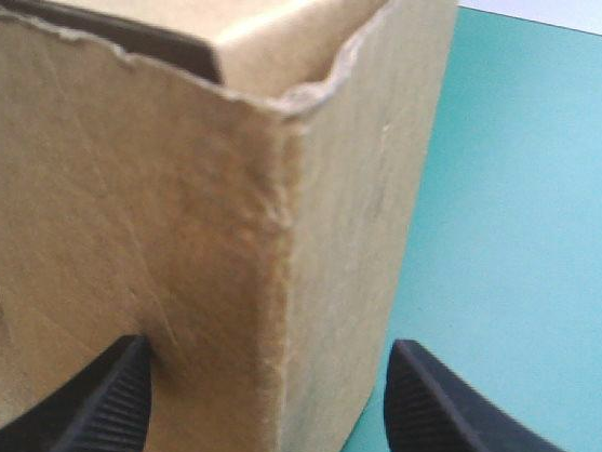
What is the distance that the fingertips are from the box at pixel (212, 204)? Answer: 5.3 cm
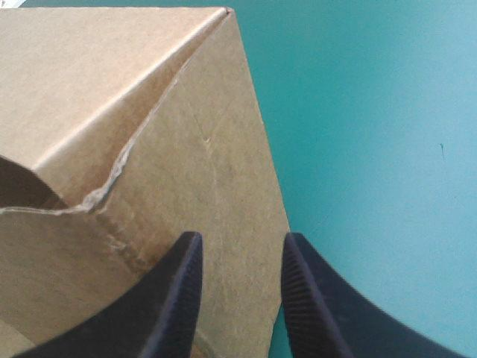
What is the distance that the fingertips are from the box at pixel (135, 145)? Answer: 5.2 cm
